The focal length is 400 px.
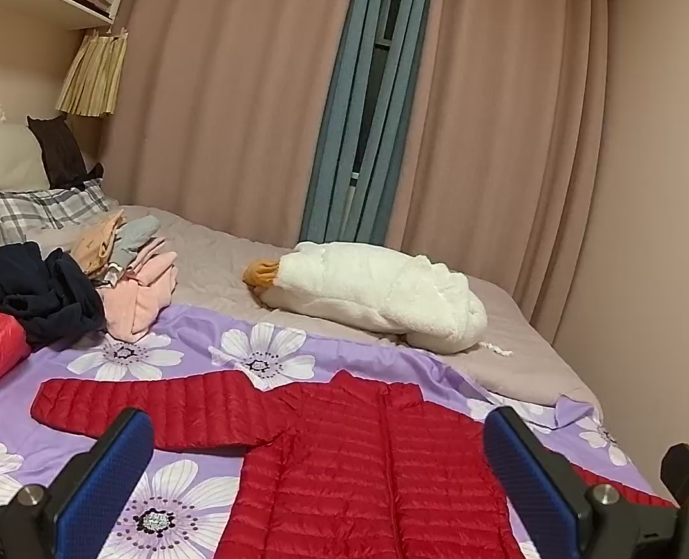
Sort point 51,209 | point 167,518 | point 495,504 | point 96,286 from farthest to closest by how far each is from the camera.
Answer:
point 51,209, point 96,286, point 495,504, point 167,518

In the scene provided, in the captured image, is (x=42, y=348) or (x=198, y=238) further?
(x=198, y=238)

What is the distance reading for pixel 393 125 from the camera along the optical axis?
1.403 m

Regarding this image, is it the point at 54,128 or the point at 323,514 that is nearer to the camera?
the point at 323,514

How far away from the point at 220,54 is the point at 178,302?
111.9cm

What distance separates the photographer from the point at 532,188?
1.420 metres

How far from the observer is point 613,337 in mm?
1181

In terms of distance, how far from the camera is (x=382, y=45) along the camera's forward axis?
1.361 meters

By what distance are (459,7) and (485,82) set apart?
13.38 inches

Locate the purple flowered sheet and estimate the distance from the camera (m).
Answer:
[169, 527], 0.351 m

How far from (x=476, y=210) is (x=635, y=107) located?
83.6cm

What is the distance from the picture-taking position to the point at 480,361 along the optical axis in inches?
34.37

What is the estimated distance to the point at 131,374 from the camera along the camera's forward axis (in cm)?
63.2

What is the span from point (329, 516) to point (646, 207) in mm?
1394

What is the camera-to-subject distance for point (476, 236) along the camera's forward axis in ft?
4.894

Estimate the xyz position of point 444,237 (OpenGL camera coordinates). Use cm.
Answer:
(39.7, 17.0, -151.4)

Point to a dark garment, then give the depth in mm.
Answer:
[40,296], 615 mm

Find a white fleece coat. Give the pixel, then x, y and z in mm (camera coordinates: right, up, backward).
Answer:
(375, 290), at (69, -24, -882)

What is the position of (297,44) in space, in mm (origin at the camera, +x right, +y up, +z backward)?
(-175, 942, -1357)

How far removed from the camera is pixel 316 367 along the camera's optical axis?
31.00 inches
